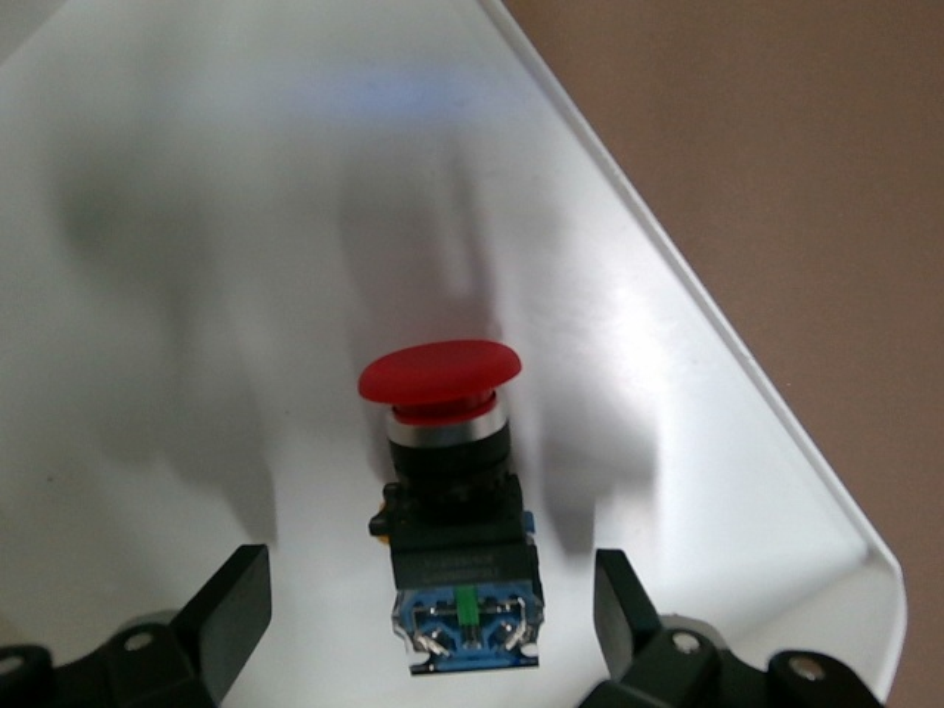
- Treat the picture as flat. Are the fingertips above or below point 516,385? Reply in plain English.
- In the picture, the fingertips are below point 516,385.
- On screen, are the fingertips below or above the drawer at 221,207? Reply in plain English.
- In the shot, the fingertips are below the drawer at 221,207.
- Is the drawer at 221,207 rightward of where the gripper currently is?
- No
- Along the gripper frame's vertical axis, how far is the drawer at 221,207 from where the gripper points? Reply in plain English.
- It's 10.1 centimetres up.
